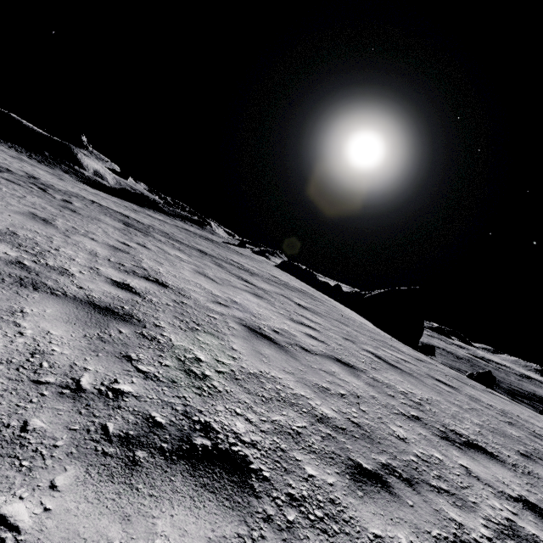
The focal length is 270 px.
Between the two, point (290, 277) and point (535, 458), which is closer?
point (535, 458)

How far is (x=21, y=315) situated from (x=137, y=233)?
9.65 meters

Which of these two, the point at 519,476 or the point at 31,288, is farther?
the point at 519,476

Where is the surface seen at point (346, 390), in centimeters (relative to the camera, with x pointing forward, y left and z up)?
(395, -109, -173)

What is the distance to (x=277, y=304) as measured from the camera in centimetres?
877

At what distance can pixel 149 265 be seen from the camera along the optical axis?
6387 mm

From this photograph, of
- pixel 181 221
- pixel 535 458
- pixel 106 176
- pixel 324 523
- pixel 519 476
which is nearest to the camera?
pixel 324 523

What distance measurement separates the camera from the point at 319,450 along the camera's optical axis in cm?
231

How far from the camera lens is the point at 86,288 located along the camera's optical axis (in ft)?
11.5

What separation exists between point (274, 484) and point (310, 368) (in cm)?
253

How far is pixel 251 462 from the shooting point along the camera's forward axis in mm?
1854

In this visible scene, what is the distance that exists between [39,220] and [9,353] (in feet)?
18.7

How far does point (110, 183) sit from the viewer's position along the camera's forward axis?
5712 cm

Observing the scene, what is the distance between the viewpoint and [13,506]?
1097 millimetres

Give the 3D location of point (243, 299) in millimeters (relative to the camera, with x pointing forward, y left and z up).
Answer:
(7375, 749, -749)

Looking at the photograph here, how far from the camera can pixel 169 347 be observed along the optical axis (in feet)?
9.66

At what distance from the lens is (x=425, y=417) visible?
4199 mm

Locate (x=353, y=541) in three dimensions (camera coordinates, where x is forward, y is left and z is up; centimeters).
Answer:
(160, -48, -159)

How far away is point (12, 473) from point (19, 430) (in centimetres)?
26

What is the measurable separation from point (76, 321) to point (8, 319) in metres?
0.50

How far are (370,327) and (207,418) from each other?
1374cm

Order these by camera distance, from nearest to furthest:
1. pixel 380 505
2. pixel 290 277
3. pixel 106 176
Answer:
pixel 380 505
pixel 290 277
pixel 106 176

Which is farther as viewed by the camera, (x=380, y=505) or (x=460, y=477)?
(x=460, y=477)
